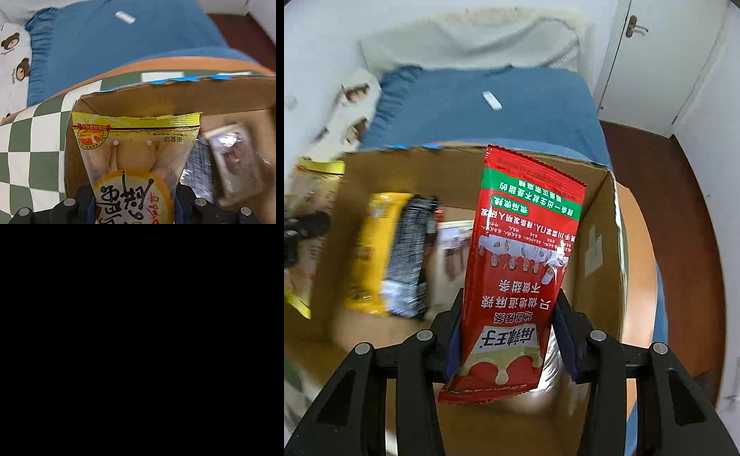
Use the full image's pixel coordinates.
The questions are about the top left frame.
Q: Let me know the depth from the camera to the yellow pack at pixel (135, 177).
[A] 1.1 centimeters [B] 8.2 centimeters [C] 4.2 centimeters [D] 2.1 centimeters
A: B
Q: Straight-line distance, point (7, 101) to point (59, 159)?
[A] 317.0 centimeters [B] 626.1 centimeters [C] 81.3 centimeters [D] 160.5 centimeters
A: C
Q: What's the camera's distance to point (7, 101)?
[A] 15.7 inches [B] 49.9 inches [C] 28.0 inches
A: C
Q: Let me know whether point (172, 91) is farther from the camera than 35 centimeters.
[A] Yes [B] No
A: B
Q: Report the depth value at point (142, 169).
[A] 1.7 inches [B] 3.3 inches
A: B
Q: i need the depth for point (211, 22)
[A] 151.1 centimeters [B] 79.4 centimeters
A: B
